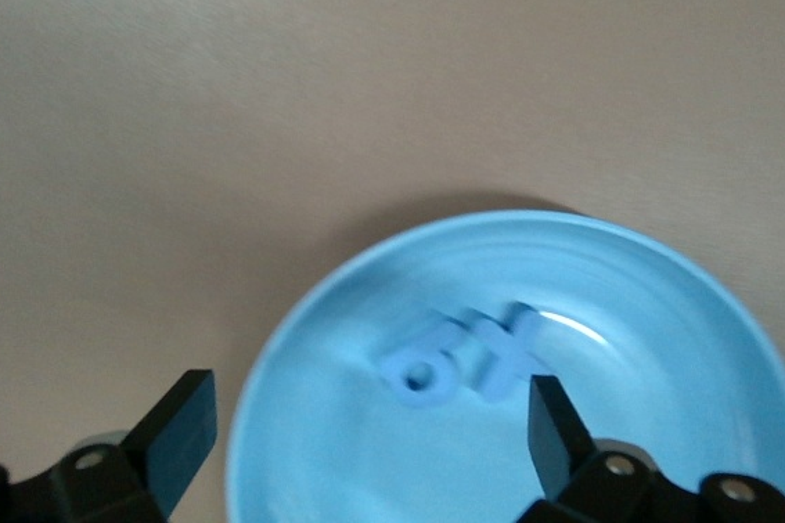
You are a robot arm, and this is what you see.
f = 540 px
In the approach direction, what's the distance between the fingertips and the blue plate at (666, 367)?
0.032 metres
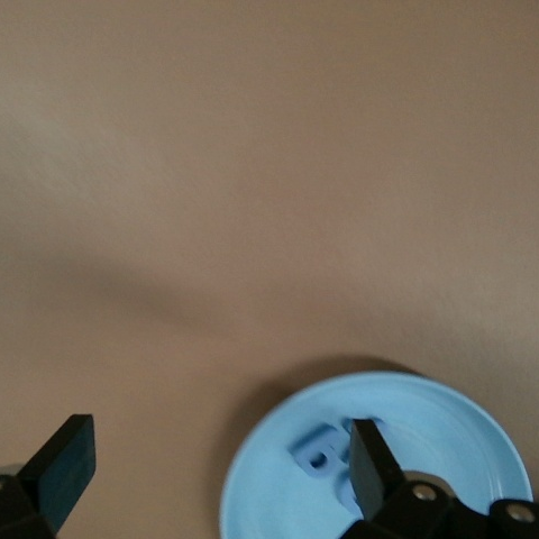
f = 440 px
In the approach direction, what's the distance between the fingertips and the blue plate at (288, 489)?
0.121 metres
